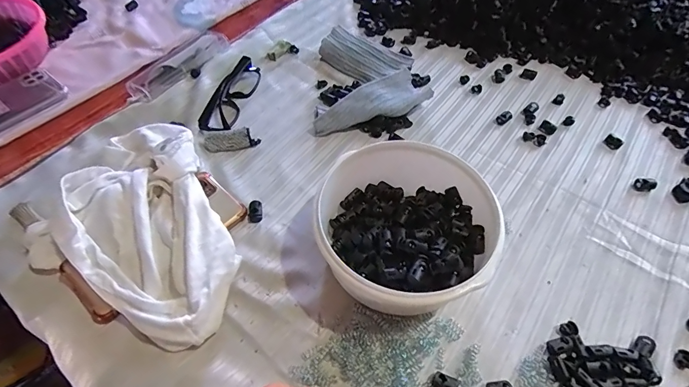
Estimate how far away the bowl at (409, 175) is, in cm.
36.5
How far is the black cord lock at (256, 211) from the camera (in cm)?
41.8
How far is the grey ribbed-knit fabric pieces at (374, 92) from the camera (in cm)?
53.0
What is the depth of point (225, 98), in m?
0.496
